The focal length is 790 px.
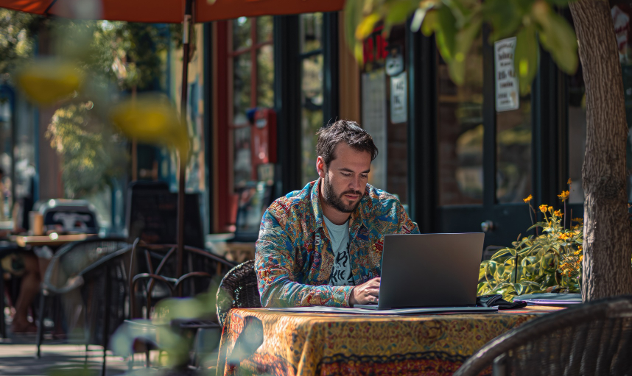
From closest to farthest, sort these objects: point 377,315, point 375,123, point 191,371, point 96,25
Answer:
point 96,25 → point 191,371 → point 377,315 → point 375,123

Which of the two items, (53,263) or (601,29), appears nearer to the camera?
(601,29)

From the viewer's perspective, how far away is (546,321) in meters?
1.55

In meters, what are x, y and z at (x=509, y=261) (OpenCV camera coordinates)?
(0.98, 0.37, 4.00)

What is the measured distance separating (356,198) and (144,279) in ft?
8.55

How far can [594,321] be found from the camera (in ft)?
5.10

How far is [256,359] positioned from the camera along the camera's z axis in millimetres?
2202

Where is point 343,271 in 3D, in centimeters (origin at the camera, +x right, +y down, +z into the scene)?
(10, 31, 299)

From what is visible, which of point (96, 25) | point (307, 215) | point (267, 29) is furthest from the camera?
point (267, 29)

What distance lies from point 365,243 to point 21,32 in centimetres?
225

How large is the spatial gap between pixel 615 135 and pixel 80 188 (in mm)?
2019

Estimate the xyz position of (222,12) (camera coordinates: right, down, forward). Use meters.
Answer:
(-0.53, -1.00, 4.54)

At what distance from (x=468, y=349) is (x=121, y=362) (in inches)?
58.4

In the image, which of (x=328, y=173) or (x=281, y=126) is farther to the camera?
(x=281, y=126)

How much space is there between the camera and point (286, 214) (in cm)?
296

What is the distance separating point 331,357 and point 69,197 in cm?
135

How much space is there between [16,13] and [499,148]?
4.37 m

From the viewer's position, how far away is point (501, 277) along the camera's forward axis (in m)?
3.90

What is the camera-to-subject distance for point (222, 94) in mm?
9311

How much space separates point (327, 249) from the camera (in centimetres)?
299

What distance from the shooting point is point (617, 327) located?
1562mm

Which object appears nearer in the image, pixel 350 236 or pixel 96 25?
pixel 96 25

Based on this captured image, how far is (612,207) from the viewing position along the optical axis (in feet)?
7.28
